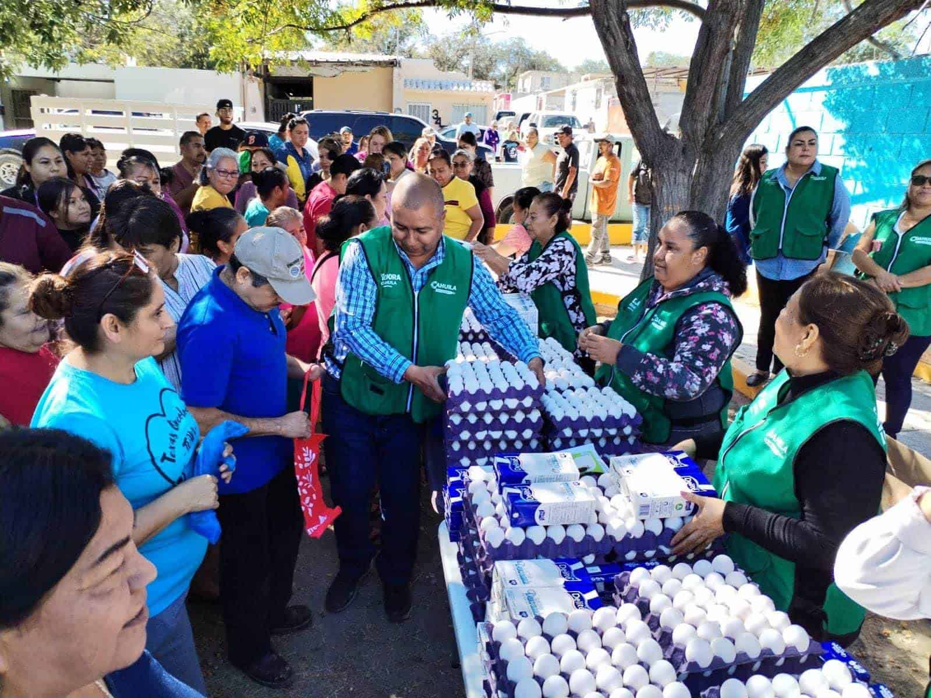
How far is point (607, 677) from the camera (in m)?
1.573
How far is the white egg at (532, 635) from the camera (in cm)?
170.4
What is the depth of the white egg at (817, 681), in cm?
158.5
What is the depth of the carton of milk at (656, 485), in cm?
222.1
